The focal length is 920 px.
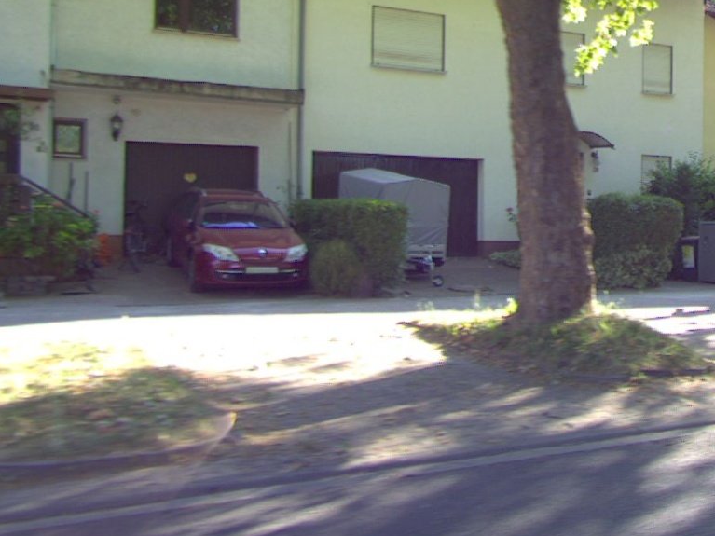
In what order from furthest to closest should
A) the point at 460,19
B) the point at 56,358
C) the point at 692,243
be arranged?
the point at 460,19 > the point at 692,243 > the point at 56,358

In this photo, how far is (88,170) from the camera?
18058mm

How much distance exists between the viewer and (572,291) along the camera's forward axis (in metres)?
8.49

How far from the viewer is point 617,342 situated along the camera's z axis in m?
7.67

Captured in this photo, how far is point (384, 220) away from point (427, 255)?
6.07ft

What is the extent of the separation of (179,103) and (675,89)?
12229 mm

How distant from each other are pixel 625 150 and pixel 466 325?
1429 centimetres

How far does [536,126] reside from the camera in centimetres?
837

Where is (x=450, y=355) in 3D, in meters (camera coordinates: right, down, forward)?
(0.87, 0.78, 8.51)

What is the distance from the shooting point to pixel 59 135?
18.1 metres

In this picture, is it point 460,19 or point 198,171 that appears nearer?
point 198,171

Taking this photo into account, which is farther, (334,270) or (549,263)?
(334,270)

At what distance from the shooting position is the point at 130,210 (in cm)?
1875

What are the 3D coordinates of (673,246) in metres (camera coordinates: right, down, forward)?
(6.63, -0.41, 18.56)

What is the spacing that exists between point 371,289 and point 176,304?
328 cm

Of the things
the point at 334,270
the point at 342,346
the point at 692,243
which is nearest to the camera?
the point at 342,346

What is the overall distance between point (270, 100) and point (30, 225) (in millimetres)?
5549

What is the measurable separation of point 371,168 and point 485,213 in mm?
4214

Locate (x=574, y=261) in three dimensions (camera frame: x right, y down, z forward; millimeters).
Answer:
(2037, -50, 8456)

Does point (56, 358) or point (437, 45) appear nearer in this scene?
point (56, 358)

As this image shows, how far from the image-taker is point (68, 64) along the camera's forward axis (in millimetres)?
16742

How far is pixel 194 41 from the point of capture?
1852 cm

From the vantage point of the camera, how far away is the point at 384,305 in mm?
12383
